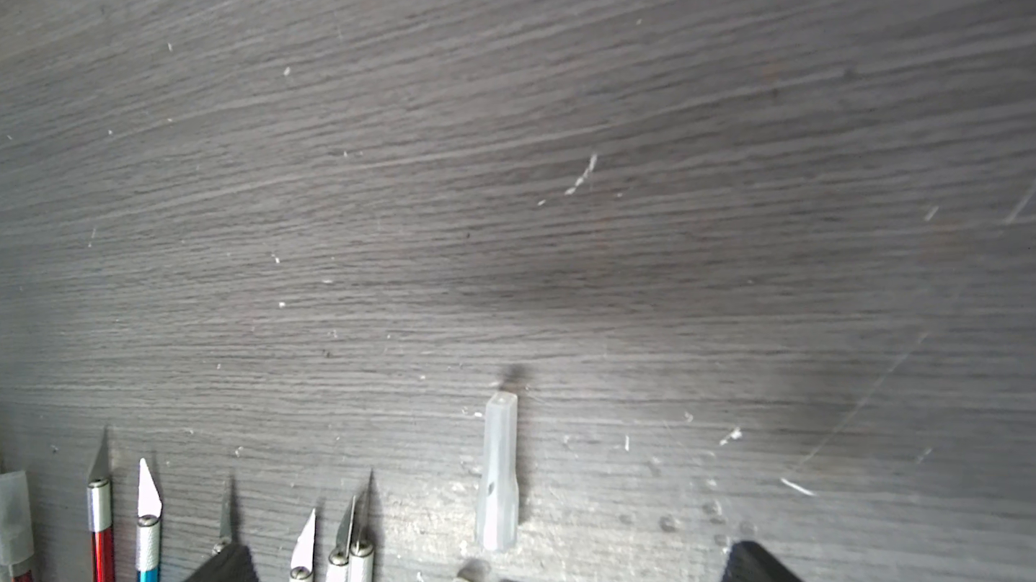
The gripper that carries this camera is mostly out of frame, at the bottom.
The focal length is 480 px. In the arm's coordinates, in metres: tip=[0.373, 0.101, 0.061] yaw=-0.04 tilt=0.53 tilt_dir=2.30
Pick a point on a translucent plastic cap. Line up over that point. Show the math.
Translucent plastic cap: pixel (497, 509)
Spot straight below the gripper: (568, 463)
Error right in the picture ≈ -0.018 m
Error up in the picture ≈ -0.013 m
Picture right, in the arm's axes = (cos(yaw), sin(yaw)) = (cos(-0.04), sin(-0.04)) = (0.999, -0.040)
Picture up, in the arm's axes = (-sin(yaw), cos(yaw)) = (0.040, 0.999)
Move = error right × picture right + error up × picture up = -0.018 × (0.999, -0.040) + (-0.013) × (0.040, 0.999) = (-0.019, -0.012) m
Goal = tip + move = (0.373, 0.101) + (-0.019, -0.012) = (0.354, 0.089) m
Length of the move = √((-0.019)² + (-0.012)²) = 0.022 m
Lined up before the move (within 0.02 m)? 0.022 ≥ 0.02, so no
